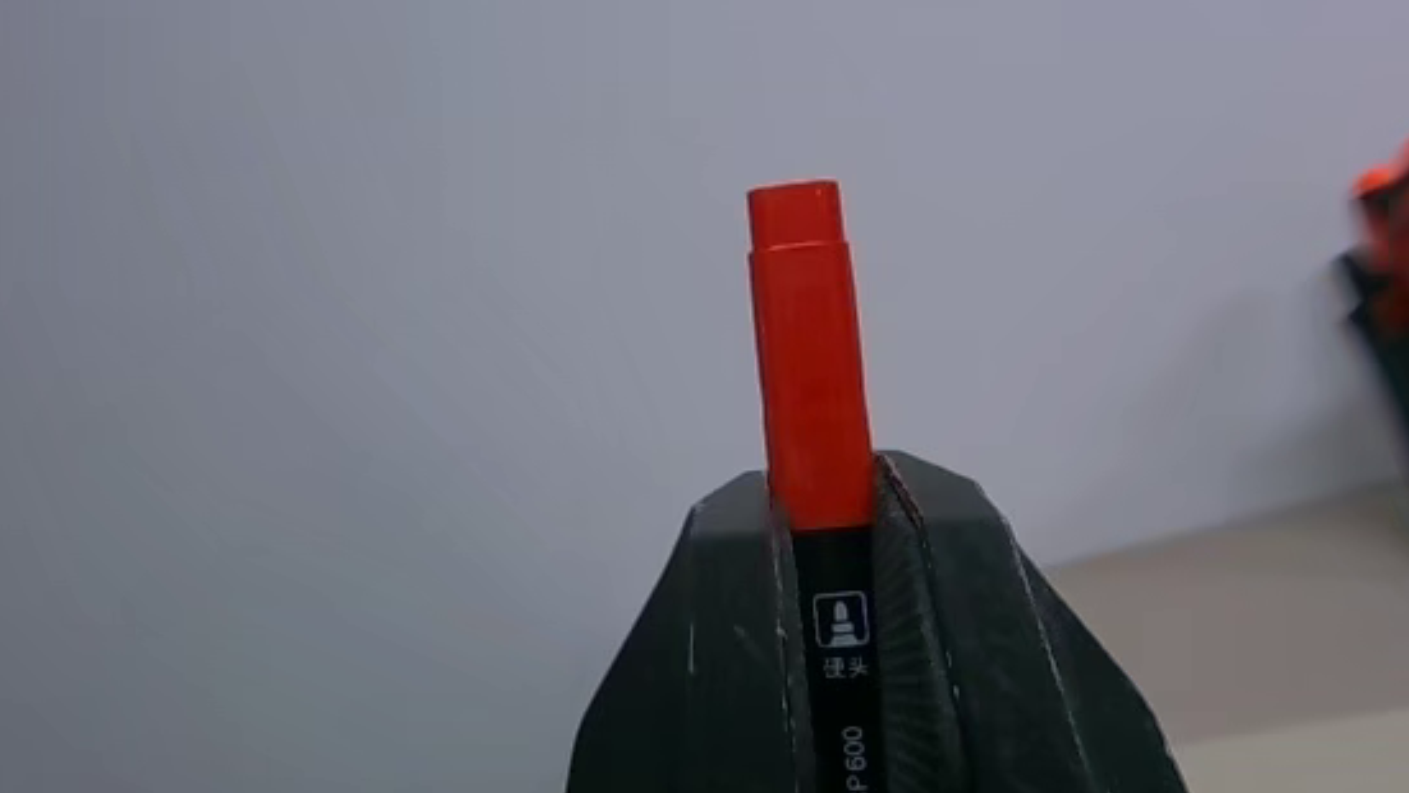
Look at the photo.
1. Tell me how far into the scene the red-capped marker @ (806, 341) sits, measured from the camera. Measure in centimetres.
9.6 centimetres
